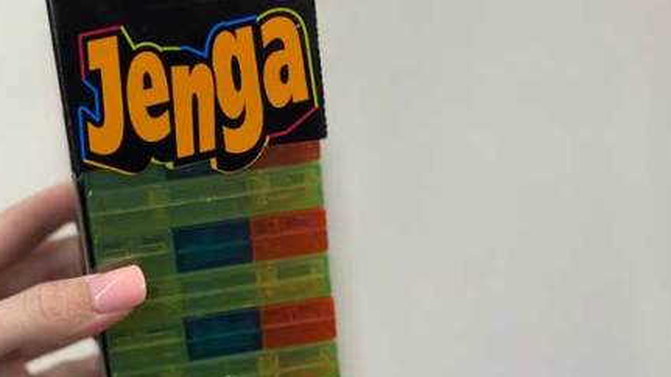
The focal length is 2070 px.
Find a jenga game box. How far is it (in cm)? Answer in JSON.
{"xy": [212, 251], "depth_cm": 67.2}
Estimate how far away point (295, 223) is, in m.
0.67
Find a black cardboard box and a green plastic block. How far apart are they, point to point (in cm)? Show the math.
Black cardboard box: pixel (218, 123), depth ~ 64.5 cm
Green plastic block: pixel (193, 203), depth ~ 66.2 cm
Gap in the image plane ~ 2.6 cm
Depth gap = 66.2 - 64.5 = 1.7 cm
Distance = sqrt(gap in the image plane**2 + depth gap**2) = sqrt(2.6**2 + 1.7**2) = 3.1 cm
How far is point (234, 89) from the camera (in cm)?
64.2
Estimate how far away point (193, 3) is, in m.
0.63
